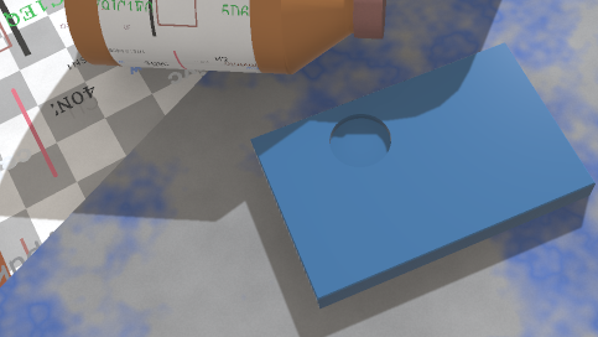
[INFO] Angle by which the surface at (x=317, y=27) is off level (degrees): 72
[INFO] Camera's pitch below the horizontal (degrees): 61
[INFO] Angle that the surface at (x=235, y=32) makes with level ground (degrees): 65
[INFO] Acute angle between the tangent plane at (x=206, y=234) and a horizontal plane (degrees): 0
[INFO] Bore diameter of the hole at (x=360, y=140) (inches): 1.1
